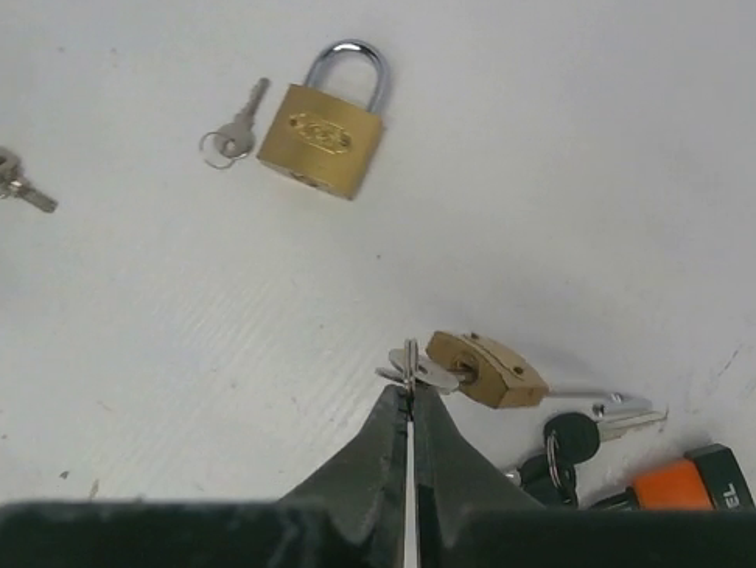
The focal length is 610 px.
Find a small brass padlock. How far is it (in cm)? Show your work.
Pixel: (324, 137)
Opposite edges: (288, 91), (380, 134)
Size in pixels = sqrt((380 - 288)^2 + (134 - 91)^2) = 102 px
True size: about 4.8 cm
Depth = focal length * true size / size in pixels = 610 * 4.8 / 102 = 28.7 cm
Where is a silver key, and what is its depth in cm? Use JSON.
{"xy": [234, 140], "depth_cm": 29.2}
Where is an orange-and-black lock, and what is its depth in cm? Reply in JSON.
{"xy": [703, 480], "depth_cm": 24.8}
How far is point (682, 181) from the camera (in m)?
0.281
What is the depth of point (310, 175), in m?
0.274
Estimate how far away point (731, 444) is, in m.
0.269
